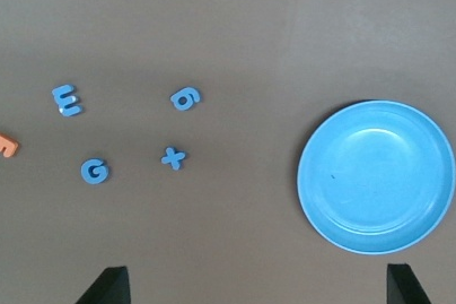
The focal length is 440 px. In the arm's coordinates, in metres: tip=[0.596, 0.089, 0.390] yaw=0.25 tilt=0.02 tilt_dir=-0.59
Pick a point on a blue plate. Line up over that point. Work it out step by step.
Blue plate: at (376, 174)
Going straight down, the gripper lands at: (272, 121)
Offset right in the picture ~ 0.133 m
Offset up in the picture ~ -0.071 m
Picture right, in the arm's axes = (cos(yaw), sin(yaw)) = (cos(0.25), sin(0.25)) = (0.969, 0.247)
Picture up, in the arm's axes = (-sin(yaw), cos(yaw)) = (-0.247, 0.969)
Move = offset right * picture right + offset up * picture up = 0.133 * (0.969, 0.247) + (-0.071) * (-0.247, 0.969) = (0.146, -0.036) m
New position = tip + move = (0.596, 0.089) + (0.146, -0.036) = (0.742, 0.053) m
Length of the move = sqrt(0.146**2 + (-0.036)**2) = 0.150 m
Already lined up (within 0.02 m)? 0.150 >= 0.02, so no
